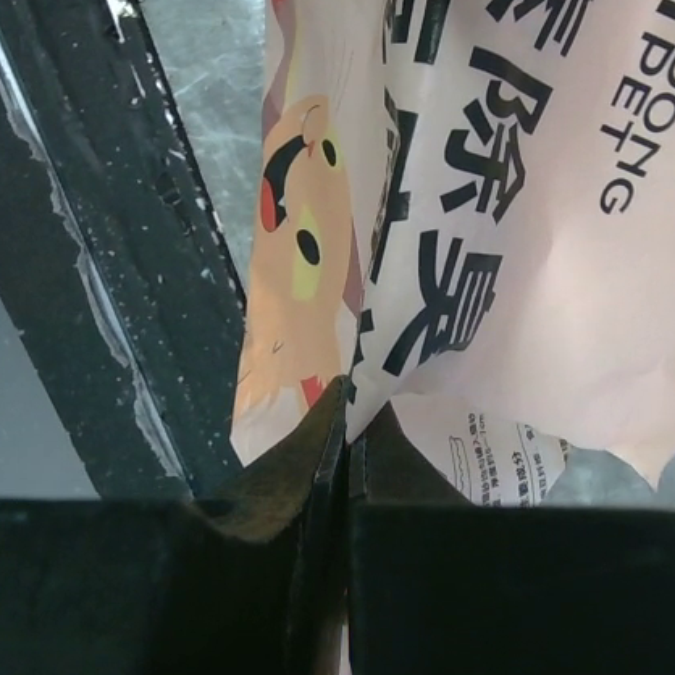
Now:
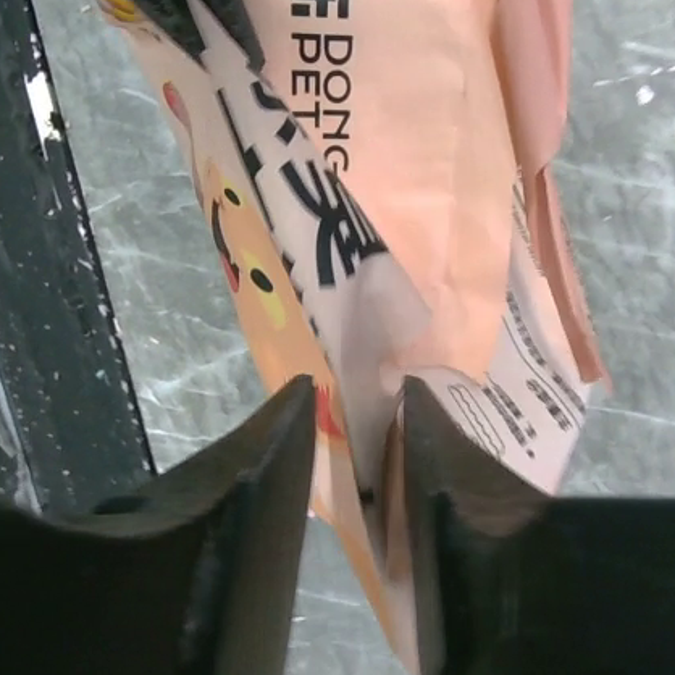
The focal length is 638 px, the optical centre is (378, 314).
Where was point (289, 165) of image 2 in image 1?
moved
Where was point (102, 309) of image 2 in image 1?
[200, 202]
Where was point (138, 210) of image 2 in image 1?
[227, 88]
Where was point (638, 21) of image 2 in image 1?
out of view
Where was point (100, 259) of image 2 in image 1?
[192, 147]
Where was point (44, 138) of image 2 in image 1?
[117, 16]
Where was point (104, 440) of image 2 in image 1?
[216, 342]
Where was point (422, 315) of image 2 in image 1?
moved
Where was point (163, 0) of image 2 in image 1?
moved
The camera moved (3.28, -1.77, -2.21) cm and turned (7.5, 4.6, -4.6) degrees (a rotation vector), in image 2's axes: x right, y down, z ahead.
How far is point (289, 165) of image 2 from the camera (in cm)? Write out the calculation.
In image 1: it moved, so can't triangulate
Depth by eye ≈ 11.3 cm
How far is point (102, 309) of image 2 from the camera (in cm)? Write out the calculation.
In image 1: (200, 202)
Lens distortion: small
Corrected for the turn = (200, 202) rotated by (-7.5, -4.6, 4.6) degrees = (153, 269)
Parallax in x = 153 - 102 = 51 px
Pixels from centre = 153 - 378 = -225 px
Depth = (focal length * move right - pixels from centre * move ahead) / parallax = (638 * 3.28 - (-225) * (-2.21)) / 51 = (2092.64 - 497.25) / 51 = 1595.39 / 51 = 31.3 cm
